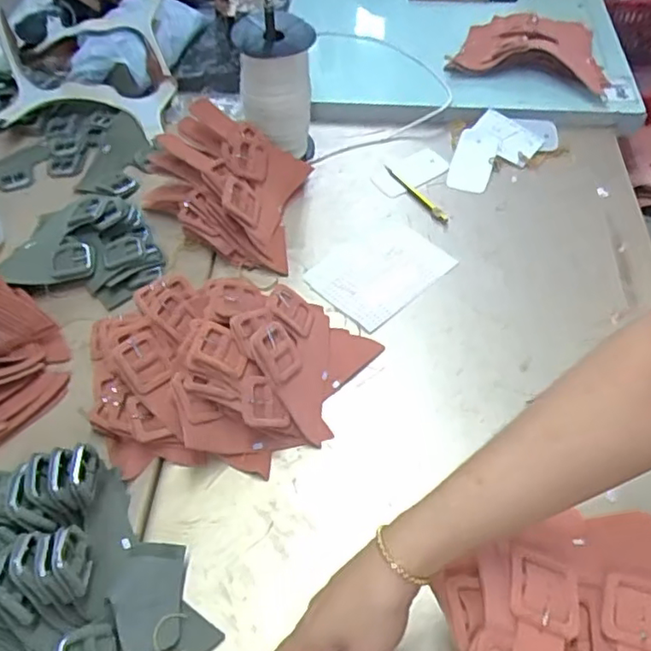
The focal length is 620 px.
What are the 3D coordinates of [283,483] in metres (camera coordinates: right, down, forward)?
(-0.039, 0.146, 0.573)

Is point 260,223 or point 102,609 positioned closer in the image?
point 102,609

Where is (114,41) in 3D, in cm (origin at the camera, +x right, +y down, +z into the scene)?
(-30.4, -40.8, 89.2)

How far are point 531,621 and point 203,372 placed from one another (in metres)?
0.326

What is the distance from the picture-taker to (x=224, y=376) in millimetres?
557

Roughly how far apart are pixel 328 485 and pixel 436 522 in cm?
21.3

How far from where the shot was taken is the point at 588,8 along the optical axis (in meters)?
1.046

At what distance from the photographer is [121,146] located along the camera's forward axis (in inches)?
33.53

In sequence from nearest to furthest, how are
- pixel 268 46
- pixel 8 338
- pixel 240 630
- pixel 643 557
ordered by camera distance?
1. pixel 643 557
2. pixel 240 630
3. pixel 8 338
4. pixel 268 46

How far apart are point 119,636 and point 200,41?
2.803 ft

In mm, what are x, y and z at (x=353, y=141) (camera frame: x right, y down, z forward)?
(39, -256, 862)

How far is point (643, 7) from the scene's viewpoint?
144.3 cm

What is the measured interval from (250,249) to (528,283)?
12.45 inches

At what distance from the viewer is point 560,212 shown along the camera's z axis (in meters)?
0.762

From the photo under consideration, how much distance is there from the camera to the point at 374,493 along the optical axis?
57.9 cm

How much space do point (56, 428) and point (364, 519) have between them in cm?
31.6

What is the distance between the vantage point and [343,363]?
0.643 metres

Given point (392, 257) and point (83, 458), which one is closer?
point (83, 458)

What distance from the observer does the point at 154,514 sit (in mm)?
557

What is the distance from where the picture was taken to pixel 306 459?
588 mm

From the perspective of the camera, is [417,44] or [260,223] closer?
[260,223]

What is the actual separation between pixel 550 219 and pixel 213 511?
0.513 metres

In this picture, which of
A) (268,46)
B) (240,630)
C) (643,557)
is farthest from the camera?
(268,46)
